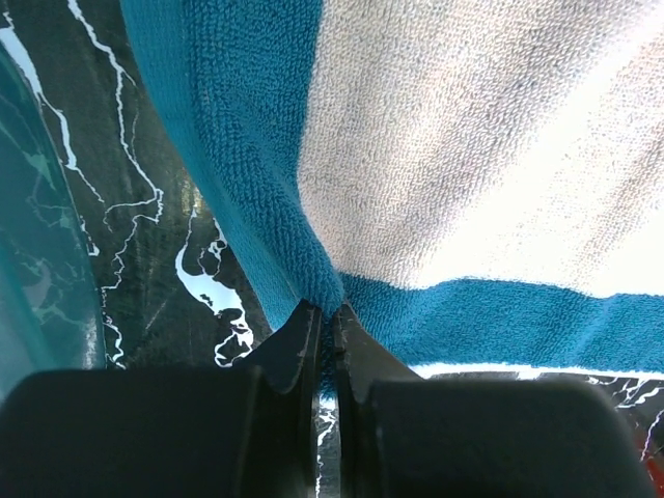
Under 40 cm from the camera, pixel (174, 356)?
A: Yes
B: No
A
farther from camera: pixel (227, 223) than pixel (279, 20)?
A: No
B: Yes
B
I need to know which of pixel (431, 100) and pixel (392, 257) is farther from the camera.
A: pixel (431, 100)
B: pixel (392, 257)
B
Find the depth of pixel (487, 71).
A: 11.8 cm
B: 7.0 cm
A
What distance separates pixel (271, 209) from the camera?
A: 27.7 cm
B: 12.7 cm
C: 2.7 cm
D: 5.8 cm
B
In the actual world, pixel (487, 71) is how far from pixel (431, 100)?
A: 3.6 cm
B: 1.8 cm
B
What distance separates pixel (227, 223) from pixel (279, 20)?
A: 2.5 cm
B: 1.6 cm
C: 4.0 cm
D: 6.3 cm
D
